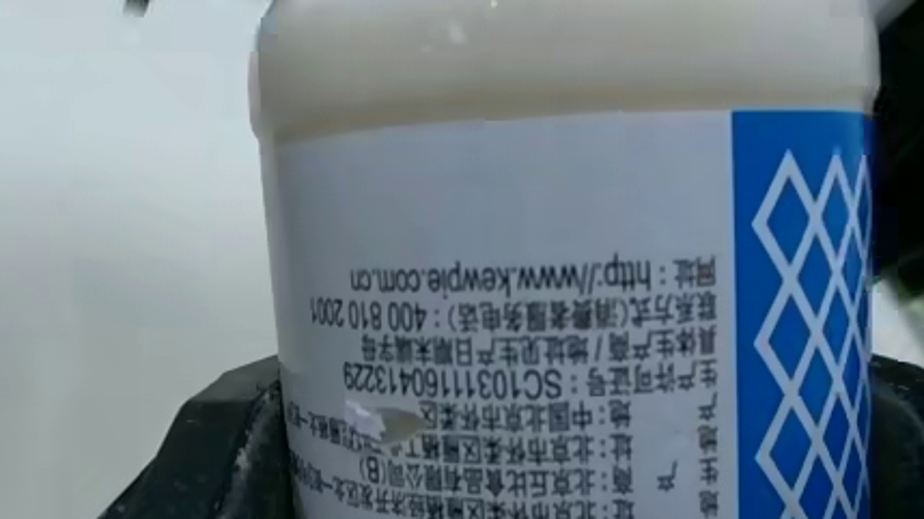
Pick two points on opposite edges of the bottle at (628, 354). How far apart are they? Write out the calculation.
Physical size ≈ 4.9 cm
Edge pixels: (281, 354), (866, 354)
Size in pixels = 866 - 281 = 585 px
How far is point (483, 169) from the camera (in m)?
0.06
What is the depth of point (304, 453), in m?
0.07
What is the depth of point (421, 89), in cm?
6.2
